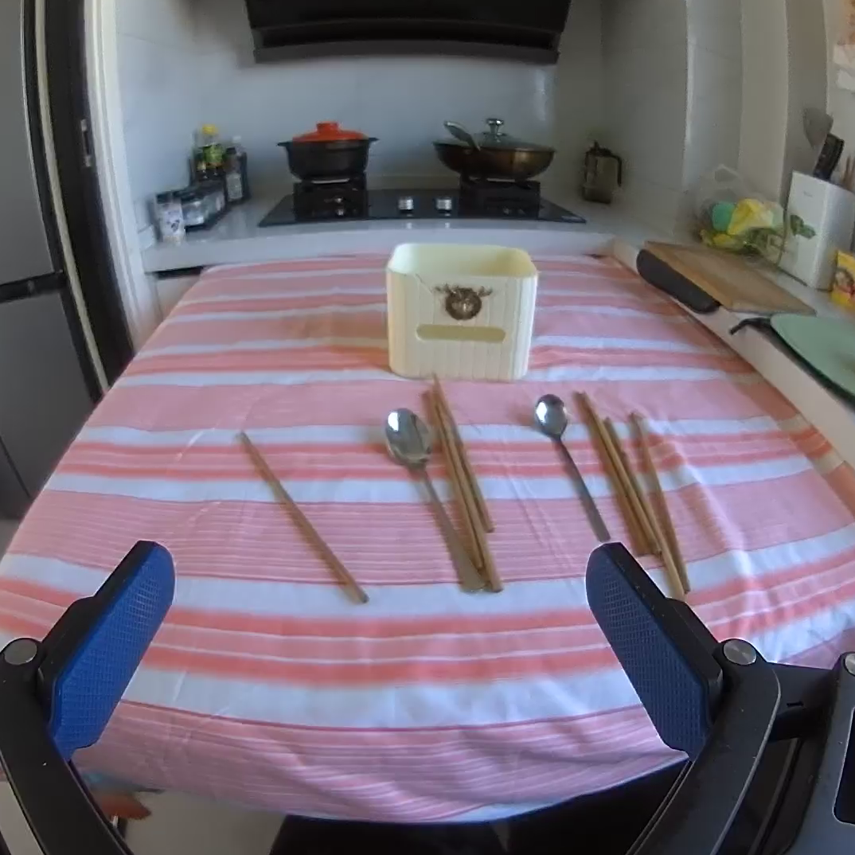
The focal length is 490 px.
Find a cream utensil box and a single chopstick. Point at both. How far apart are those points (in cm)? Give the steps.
Cream utensil box: pixel (462, 314), depth ≈ 50.9 cm
Single chopstick: pixel (300, 518), depth ≈ 38.1 cm
Difference across the image ≈ 24.0 cm
Depth difference = 50.9 − 38.1 = 12.8 cm
Distance = √(difference across the image² + depth difference²) = √(24.0² + 12.8²) = 27.2 cm
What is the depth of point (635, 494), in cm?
38.1
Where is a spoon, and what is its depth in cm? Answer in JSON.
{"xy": [413, 441], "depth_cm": 44.3}
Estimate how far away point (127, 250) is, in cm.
88.9
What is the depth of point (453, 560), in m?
0.343
